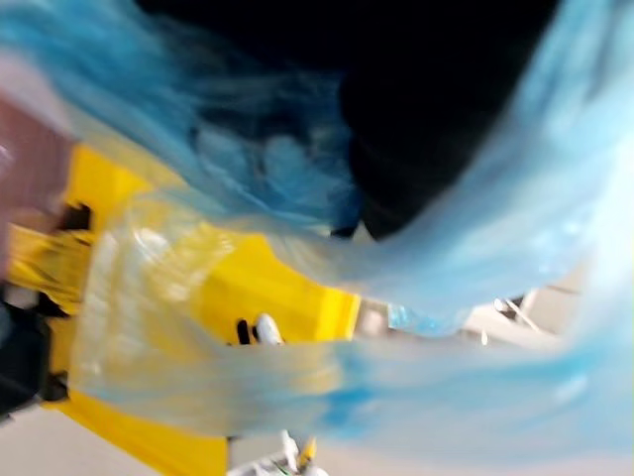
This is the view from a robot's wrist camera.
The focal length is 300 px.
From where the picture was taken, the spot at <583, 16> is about 89 millimeters away.
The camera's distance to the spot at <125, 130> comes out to 105 millimeters.
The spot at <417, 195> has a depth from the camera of 73 millimeters.
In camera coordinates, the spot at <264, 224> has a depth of 105 millimeters.
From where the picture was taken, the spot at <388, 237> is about 84 millimeters away.
